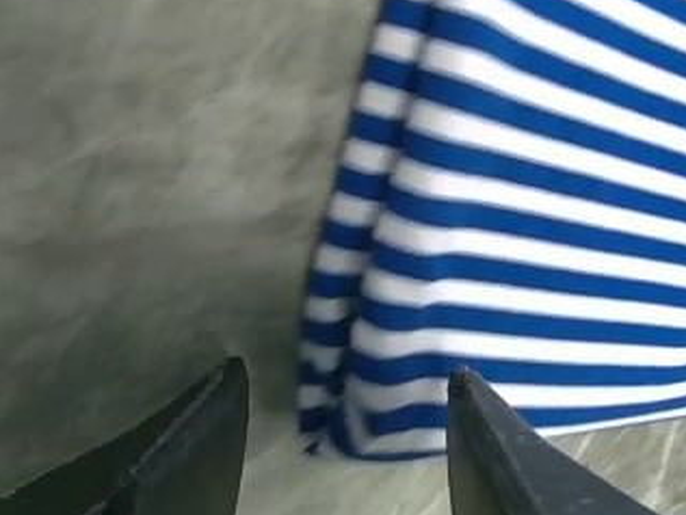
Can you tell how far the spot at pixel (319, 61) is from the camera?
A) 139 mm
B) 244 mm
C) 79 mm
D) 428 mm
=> A) 139 mm
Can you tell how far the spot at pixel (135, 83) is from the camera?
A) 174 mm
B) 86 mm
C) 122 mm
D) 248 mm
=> C) 122 mm
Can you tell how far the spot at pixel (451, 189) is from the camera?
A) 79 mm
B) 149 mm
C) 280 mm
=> B) 149 mm
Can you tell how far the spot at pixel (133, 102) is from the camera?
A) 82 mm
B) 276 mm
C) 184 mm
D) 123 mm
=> D) 123 mm
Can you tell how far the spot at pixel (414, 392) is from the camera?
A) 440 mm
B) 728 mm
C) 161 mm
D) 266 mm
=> C) 161 mm
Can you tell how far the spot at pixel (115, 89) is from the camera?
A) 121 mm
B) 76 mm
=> A) 121 mm
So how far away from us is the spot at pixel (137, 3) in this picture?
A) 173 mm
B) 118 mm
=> B) 118 mm
